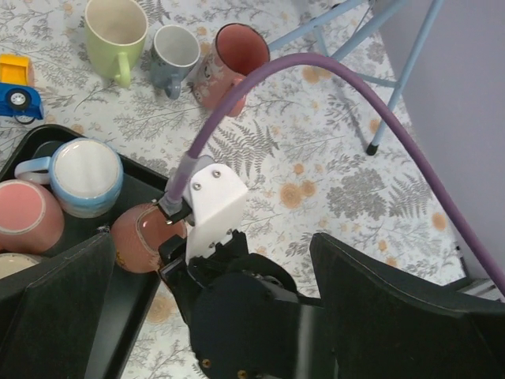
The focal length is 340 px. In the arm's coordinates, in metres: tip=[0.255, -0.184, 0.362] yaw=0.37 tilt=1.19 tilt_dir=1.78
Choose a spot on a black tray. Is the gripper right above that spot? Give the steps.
Black tray: at (132, 287)
Going straight down, the gripper lands at: (131, 269)
Error right in the image: about 0.017 m
Error up in the image: about -0.018 m
Image right, in the arm's axes = (cos(yaw), sin(yaw)) = (cos(0.37), sin(0.37)) = (0.932, 0.362)
Image up, in the arm's axes = (-sin(yaw), cos(yaw)) = (-0.362, 0.932)
Move = error right * image right + error up * image up = 0.017 * (0.932, 0.362) + (-0.018) * (-0.362, 0.932) = (0.022, -0.011) m
Target = tip + move = (0.255, -0.184) + (0.022, -0.011) = (0.277, -0.195) m
Distance to move = sqrt(0.022^2 + (-0.011)^2) = 0.025 m
Lined up (within 0.02 m)? 0.025 >= 0.02, so no
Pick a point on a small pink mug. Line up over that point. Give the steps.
Small pink mug: at (239, 49)
Going straight down, the gripper lands at: (131, 269)
Error right in the image: about 0.135 m
Error up in the image: about 0.335 m
Image right, in the arm's axes = (cos(yaw), sin(yaw)) = (cos(0.37), sin(0.37)) = (0.932, 0.362)
Image up, in the arm's axes = (-sin(yaw), cos(yaw)) = (-0.362, 0.932)
Move = error right * image right + error up * image up = 0.135 * (0.932, 0.362) + 0.335 * (-0.362, 0.932) = (0.005, 0.361) m
Target = tip + move = (0.255, -0.184) + (0.005, 0.361) = (0.260, 0.177) m
Distance to move = sqrt(0.005^2 + 0.361^2) = 0.361 m
Lined up to begin with (within 0.02 m)? 0.361 >= 0.02, so no
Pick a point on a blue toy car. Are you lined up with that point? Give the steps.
Blue toy car: at (2, 99)
Going straight down, the gripper lands at: (131, 269)
Error right in the image: about -0.166 m
Error up in the image: about 0.200 m
Image right, in the arm's axes = (cos(yaw), sin(yaw)) = (cos(0.37), sin(0.37)) = (0.932, 0.362)
Image up, in the arm's axes = (-sin(yaw), cos(yaw)) = (-0.362, 0.932)
Move = error right * image right + error up * image up = -0.166 * (0.932, 0.362) + 0.200 * (-0.362, 0.932) = (-0.227, 0.126) m
Target = tip + move = (0.255, -0.184) + (-0.227, 0.126) = (0.028, -0.058) m
Distance to move = sqrt((-0.227)^2 + 0.126^2) = 0.260 m
Lined up (within 0.02 m)? 0.260 >= 0.02, so no
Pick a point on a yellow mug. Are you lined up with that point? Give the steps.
Yellow mug: at (116, 20)
Going straight down, the gripper lands at: (131, 269)
Error right in the image: about -0.046 m
Error up in the image: about 0.344 m
Image right, in the arm's axes = (cos(yaw), sin(yaw)) = (cos(0.37), sin(0.37)) = (0.932, 0.362)
Image up, in the arm's axes = (-sin(yaw), cos(yaw)) = (-0.362, 0.932)
Move = error right * image right + error up * image up = -0.046 * (0.932, 0.362) + 0.344 * (-0.362, 0.932) = (-0.167, 0.304) m
Target = tip + move = (0.255, -0.184) + (-0.167, 0.304) = (0.088, 0.120) m
Distance to move = sqrt((-0.167)^2 + 0.304^2) = 0.347 m
Lined up (within 0.02 m)? 0.347 >= 0.02, so no
